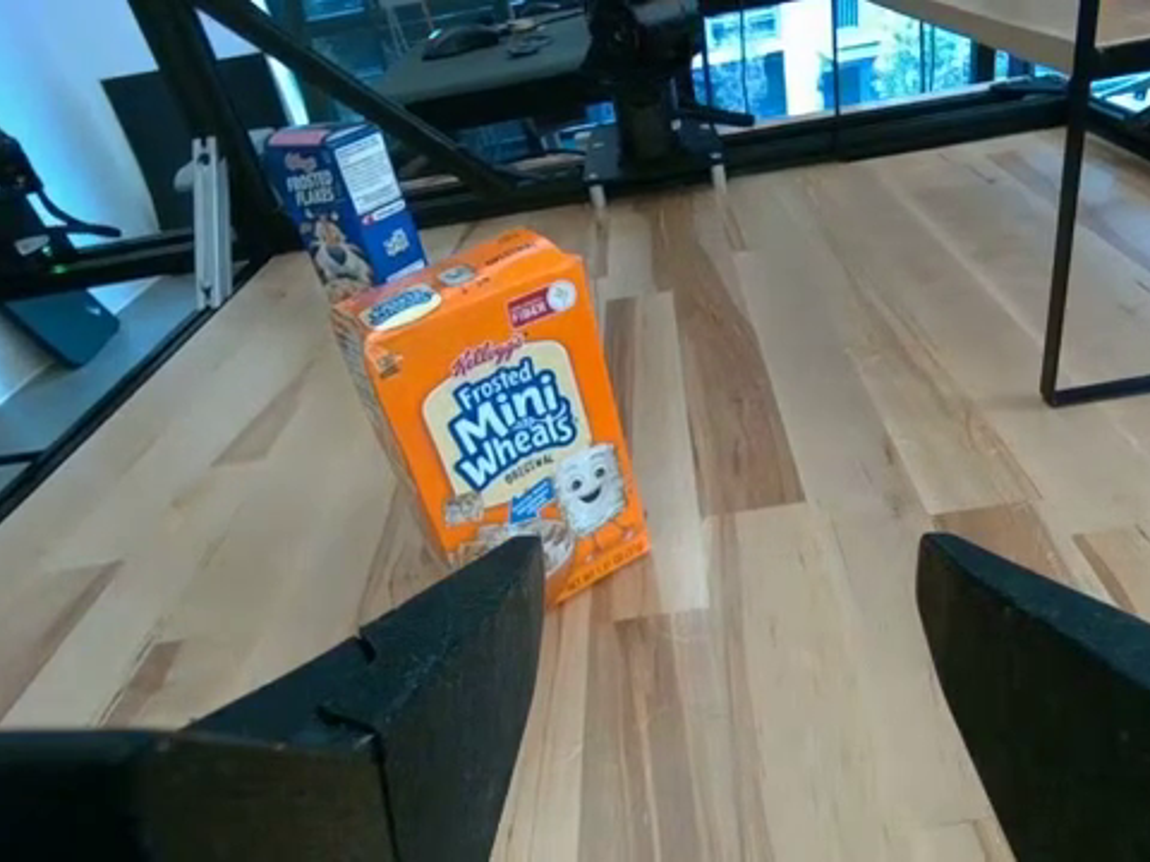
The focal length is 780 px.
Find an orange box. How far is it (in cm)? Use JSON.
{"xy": [473, 355], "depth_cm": 23.6}
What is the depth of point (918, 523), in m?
0.299
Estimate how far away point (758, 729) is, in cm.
23.6
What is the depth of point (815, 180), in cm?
65.6
